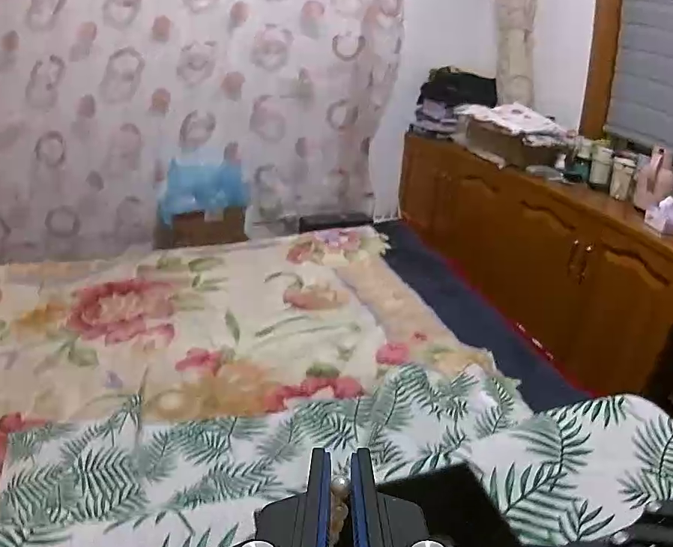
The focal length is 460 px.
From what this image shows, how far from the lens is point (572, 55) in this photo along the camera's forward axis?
5.499 feet

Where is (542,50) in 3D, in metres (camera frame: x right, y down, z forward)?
(0.930, -1.069, 1.808)

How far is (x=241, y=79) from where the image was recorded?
1.820 meters

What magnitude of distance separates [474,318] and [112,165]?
1530 mm

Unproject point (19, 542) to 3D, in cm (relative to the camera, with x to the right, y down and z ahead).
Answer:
(-21.1, 16.4, 20.9)

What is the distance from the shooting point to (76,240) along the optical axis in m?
1.766

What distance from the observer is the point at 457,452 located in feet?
1.041

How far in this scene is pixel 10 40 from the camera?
131.2cm

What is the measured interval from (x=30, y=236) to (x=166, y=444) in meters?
1.542

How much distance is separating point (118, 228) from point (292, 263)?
1024 mm

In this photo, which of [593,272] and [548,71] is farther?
[548,71]

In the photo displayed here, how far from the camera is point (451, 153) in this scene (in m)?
1.924

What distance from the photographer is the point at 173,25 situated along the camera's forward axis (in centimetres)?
160.1

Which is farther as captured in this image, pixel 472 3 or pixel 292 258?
pixel 472 3

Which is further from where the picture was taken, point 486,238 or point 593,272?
point 486,238

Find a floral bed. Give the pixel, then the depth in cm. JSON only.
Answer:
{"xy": [163, 326], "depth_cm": 94.9}

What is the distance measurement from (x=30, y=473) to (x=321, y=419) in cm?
46.5

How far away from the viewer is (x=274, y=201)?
2.074 meters
